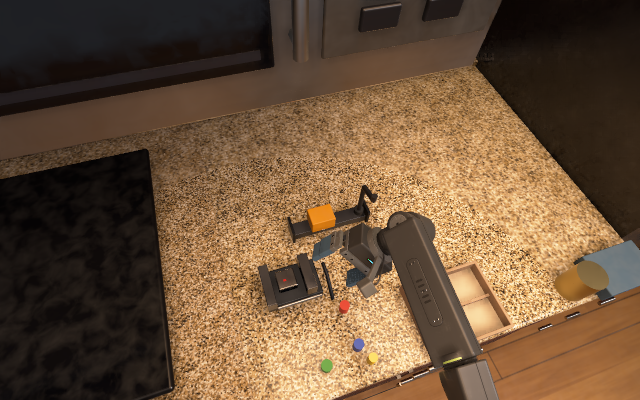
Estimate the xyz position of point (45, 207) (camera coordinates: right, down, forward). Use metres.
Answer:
(-0.811, 0.022, 1.073)

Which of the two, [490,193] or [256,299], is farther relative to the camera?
[490,193]

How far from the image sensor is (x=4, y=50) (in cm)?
39.2

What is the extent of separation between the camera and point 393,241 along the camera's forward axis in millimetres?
585

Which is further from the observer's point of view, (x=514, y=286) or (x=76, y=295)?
(x=514, y=286)

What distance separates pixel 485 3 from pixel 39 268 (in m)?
1.19

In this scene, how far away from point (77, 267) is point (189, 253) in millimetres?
288

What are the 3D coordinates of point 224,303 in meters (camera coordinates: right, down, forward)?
(-0.254, 0.275, 0.967)

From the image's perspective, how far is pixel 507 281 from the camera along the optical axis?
1.03m

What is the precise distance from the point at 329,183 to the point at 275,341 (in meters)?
0.51

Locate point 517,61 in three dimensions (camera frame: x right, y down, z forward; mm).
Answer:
(726, -509, 1335)

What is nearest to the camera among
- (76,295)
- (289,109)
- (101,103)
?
(101,103)

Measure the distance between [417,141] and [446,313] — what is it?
35.14 inches

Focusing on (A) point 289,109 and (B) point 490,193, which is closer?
(B) point 490,193

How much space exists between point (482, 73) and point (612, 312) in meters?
1.49

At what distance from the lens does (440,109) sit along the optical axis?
54.87 inches

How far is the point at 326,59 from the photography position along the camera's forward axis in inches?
21.46

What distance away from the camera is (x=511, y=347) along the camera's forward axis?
1818mm

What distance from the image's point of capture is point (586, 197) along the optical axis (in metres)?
1.20

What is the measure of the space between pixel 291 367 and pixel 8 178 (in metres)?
1.04

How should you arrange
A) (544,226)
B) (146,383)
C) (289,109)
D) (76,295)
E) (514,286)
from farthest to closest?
(289,109) > (544,226) > (514,286) > (76,295) > (146,383)

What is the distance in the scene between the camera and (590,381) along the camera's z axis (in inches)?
68.79

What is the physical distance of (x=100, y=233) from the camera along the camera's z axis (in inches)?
40.73
